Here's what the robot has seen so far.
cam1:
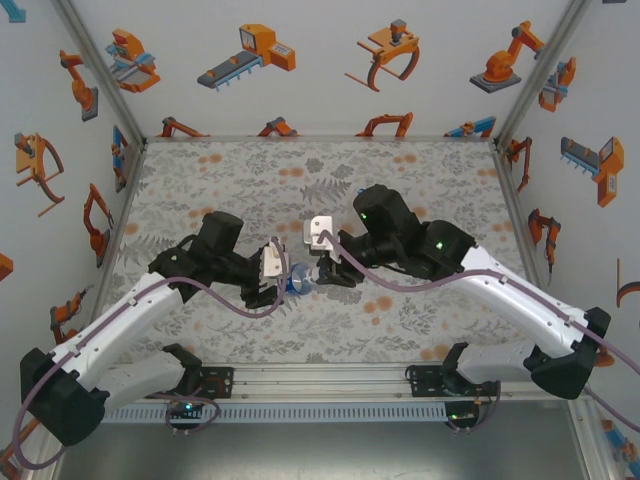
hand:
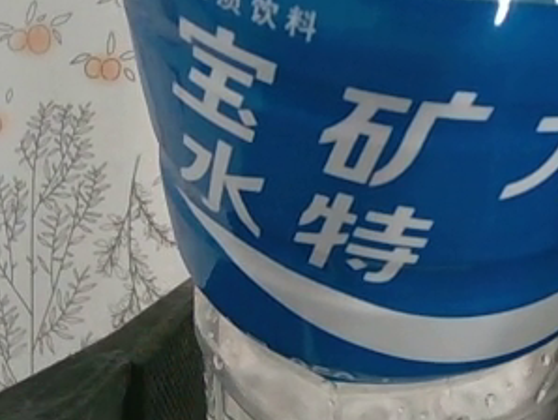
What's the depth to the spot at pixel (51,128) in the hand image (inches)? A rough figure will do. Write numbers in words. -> thirteen inches
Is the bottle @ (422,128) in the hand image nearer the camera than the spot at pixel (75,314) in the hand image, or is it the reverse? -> the bottle @ (422,128) in the hand image
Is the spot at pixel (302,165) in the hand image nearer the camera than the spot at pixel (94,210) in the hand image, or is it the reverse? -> the spot at pixel (302,165) in the hand image
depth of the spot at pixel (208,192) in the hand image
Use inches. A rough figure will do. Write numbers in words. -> three inches
